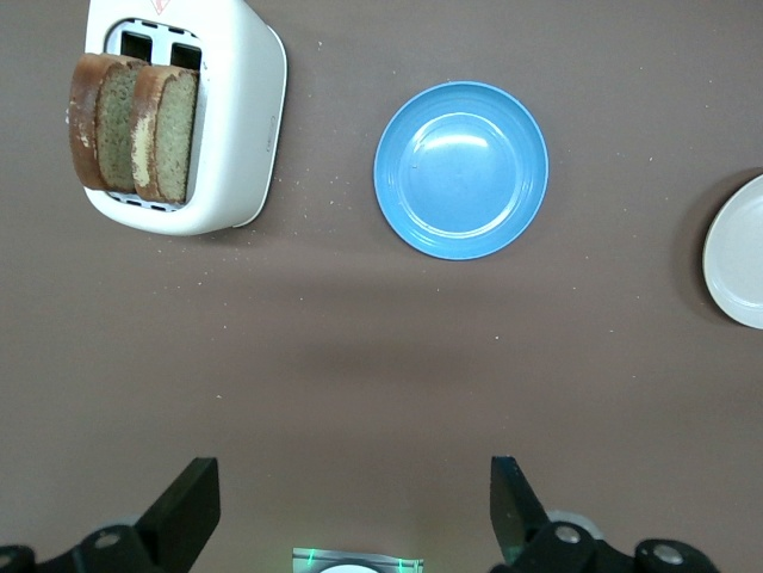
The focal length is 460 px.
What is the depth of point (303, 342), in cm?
60.4
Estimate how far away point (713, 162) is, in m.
0.540
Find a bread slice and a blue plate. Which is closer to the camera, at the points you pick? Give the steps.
Bread slice: at (165, 88), depth: about 33.1 cm
Blue plate: at (461, 155), depth: about 53.8 cm
Depths: 33.1 < 53.8
Closer: bread slice
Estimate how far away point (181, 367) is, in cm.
61.6
